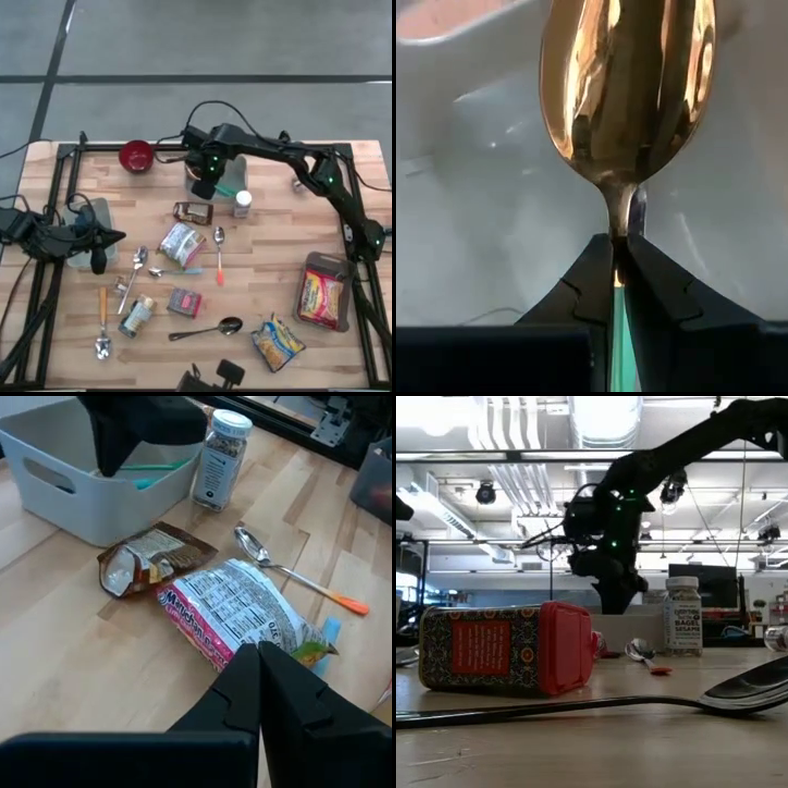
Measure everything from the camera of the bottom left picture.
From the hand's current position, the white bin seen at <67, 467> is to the left.
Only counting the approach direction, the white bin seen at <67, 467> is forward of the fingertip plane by 21.3 cm.
